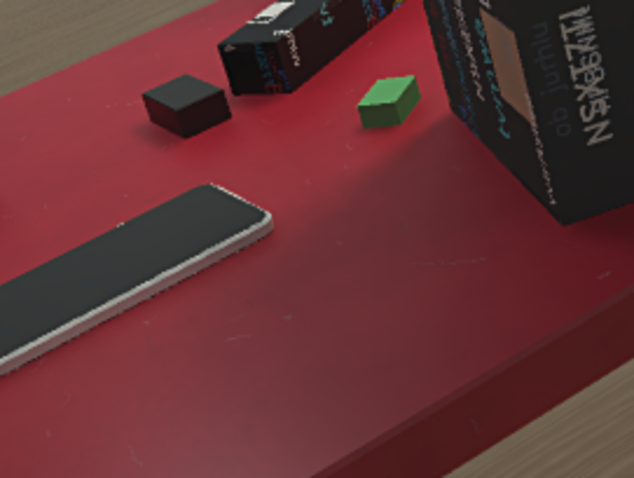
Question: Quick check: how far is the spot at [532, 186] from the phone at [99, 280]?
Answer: It's about 20.5 cm.

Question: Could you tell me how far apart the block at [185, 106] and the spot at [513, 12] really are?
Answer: 29.8 cm

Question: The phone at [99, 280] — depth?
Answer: I'd say 62.3 cm.

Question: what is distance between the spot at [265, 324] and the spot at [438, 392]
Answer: approx 10.3 cm

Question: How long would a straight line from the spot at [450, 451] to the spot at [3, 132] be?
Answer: It comes to 50.9 cm.

